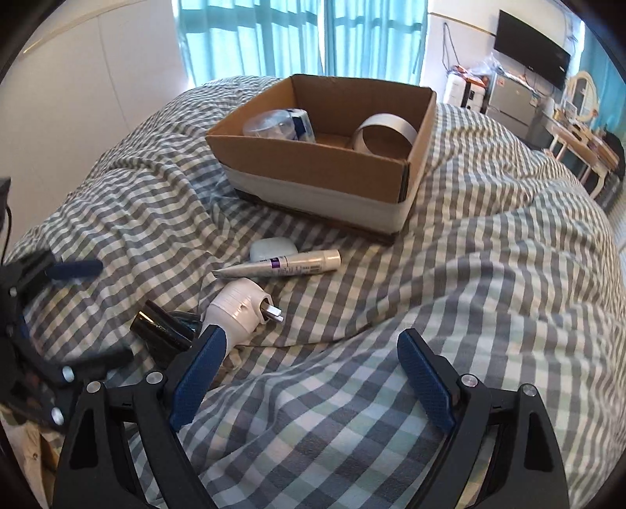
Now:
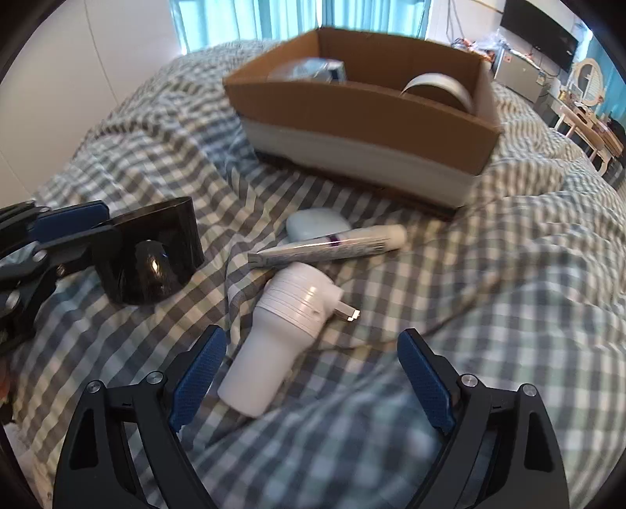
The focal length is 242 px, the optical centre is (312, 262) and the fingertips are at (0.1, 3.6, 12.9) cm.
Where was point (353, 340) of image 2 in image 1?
[287, 340]
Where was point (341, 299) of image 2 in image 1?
[275, 306]
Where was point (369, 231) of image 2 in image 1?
[306, 255]
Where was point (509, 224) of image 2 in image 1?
[441, 244]
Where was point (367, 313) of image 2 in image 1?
[299, 319]
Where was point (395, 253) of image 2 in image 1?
[332, 273]
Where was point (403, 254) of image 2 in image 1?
[337, 274]
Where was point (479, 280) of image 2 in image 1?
[396, 294]
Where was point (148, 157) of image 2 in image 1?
[150, 192]
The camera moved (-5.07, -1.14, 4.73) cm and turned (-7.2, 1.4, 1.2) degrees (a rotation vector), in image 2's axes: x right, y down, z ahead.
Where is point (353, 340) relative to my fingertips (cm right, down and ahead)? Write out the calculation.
Match in image 1: (287, 340)
Lens distortion: small
Corrected for the turn = (287, 340) rotated by (7.2, -1.4, -1.2) degrees = (283, 308)
Shift in x = 283 - 353 = -70 px
Pixels from centre = 283 - 312 = -29 px
Depth = (focal length × move right - pixels from centre × move ahead) / shift = (242 × (-5.07) - (-29) × 4.73) / (-70) = (-1226.94 - (-137.17)) / (-70) = -1089.77 / (-70) = 15.6 cm
Right of the camera ≈ 2.7 cm
Down from the camera ≈ 5.2 cm
From the fingertips = (right, down, depth) - fingertips = (2.7, 5.2, 15.6) - (0.1, 3.6, 12.9) = (2.6, 1.6, 2.7) cm
Between the fingers? no
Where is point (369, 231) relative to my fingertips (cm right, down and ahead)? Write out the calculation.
Match in image 1: (306, 255)
Lens distortion: small
Corrected for the turn = (306, 255) rotated by (7.2, -1.4, -1.2) degrees = (299, 224)
Shift in x = 299 - 369 = -70 px
Pixels from centre = 299 - 312 = -13 px
Depth = (focal length × move right - pixels from centre × move ahead) / shift = (242 × (-5.07) - (-13) × 4.73) / (-70) = (-1226.94 - (-61.49)) / (-70) = -1165.45 / (-70) = 16.6 cm
Right of the camera = (x - centre x) × depth / focal length = (369 - 312) × 16.6 / 242 = 3.9 cm
Down from the camera = (y - centre y) × depth / focal length = (231 - 262) × 16.6 / 242 = -2.1 cm
From the fingertips = (right, down, depth) - fingertips = (3.9, -2.1, 16.6) - (0.1, 3.6, 12.9) = (3.8, -5.7, 3.7) cm
Between the fingers? no
